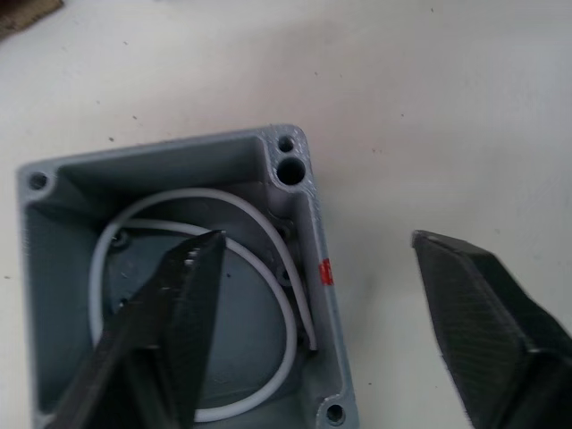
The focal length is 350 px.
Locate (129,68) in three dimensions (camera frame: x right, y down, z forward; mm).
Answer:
(-60, -55, 132)

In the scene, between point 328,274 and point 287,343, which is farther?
point 287,343

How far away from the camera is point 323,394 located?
3.49 inches

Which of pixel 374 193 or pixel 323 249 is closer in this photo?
pixel 323 249

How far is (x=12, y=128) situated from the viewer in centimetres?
12.6

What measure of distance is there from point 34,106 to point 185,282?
110mm

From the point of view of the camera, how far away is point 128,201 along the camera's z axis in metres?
0.105

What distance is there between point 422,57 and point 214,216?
0.104m

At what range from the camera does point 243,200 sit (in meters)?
0.105

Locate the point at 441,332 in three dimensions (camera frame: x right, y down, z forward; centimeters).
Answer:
(3.6, 2.8, 8.3)

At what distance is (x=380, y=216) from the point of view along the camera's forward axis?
0.121 meters

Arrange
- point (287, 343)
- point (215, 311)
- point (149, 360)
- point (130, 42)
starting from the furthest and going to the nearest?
point (130, 42) → point (287, 343) → point (215, 311) → point (149, 360)

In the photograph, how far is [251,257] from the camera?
0.379 feet

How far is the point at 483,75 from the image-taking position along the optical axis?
142mm

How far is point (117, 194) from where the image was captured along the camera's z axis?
100 mm

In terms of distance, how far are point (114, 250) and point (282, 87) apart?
0.083m
